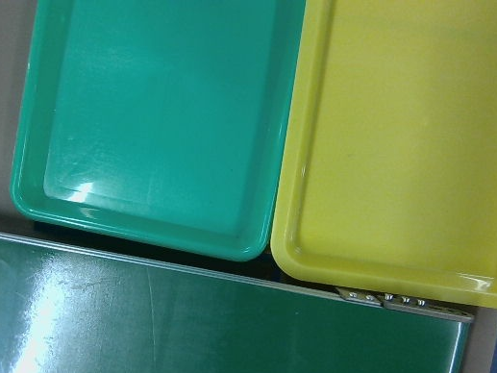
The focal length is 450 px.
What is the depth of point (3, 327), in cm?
39.2
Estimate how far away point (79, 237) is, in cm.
44.5
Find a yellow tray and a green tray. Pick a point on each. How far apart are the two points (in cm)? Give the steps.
Yellow tray: at (414, 185), depth ≈ 43.6 cm
Green tray: at (154, 117), depth ≈ 43.6 cm
Difference in the image plane ≈ 26.2 cm
Depth difference = 43.6 − 43.6 = 0.0 cm
Distance = √(difference in the image plane² + depth difference²) = √(26.2² + 0.0²) = 26.2 cm
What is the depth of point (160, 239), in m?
0.42
